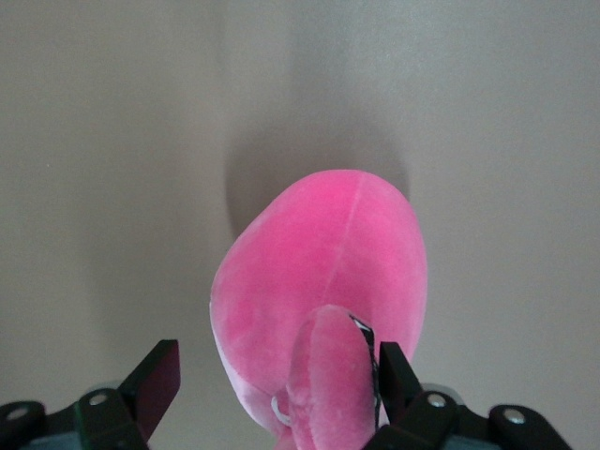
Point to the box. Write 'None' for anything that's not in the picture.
None
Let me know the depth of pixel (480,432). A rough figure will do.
4 in
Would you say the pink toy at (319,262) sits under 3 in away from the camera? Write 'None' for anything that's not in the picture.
no
